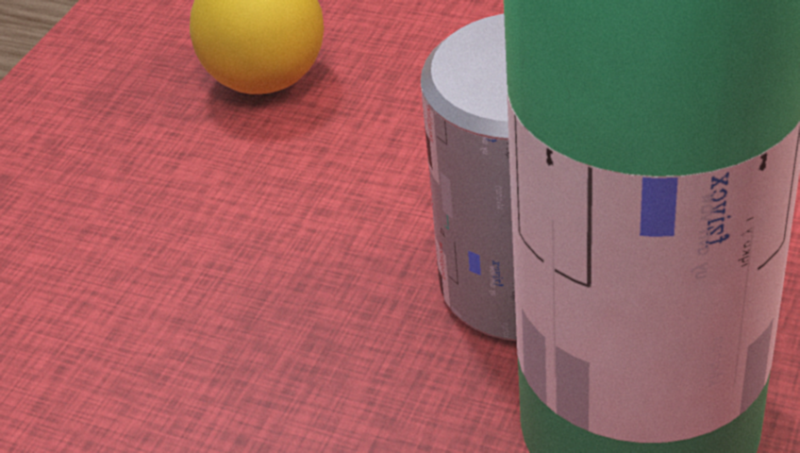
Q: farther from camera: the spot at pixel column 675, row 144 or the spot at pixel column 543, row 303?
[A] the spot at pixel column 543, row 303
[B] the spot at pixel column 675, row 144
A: A
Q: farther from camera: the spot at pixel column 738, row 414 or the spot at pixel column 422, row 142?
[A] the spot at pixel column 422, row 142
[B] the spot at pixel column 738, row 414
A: A
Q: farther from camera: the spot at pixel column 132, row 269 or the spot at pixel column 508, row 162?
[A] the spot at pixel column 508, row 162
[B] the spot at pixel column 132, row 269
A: B
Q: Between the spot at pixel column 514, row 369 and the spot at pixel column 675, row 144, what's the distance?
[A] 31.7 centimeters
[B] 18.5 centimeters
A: B
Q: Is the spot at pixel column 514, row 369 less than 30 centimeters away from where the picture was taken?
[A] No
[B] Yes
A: A
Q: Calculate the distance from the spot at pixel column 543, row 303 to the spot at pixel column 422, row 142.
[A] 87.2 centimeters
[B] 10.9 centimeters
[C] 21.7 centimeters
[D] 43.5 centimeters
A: C
